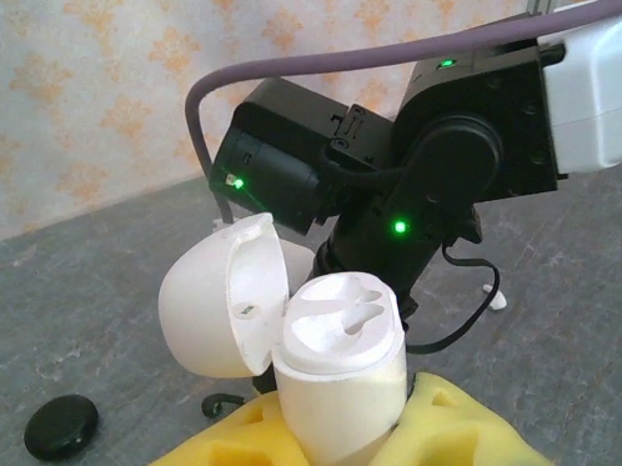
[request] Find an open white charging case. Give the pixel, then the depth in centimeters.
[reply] [337, 362], 6.8 centimeters
